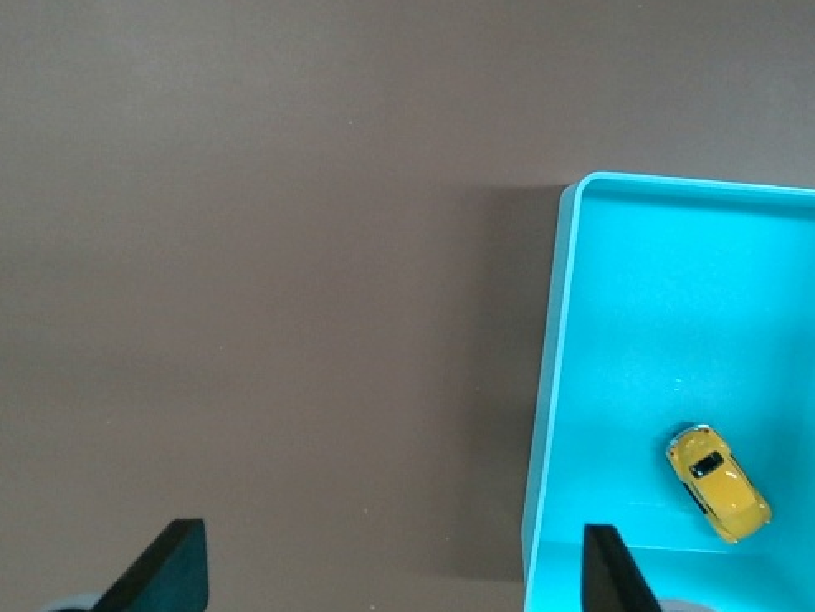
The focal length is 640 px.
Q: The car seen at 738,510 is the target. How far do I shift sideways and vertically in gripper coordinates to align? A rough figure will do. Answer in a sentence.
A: Move the gripper 10 inches to the right and 5 inches down.
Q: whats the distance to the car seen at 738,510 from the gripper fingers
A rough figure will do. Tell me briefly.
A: 17 inches, roughly.
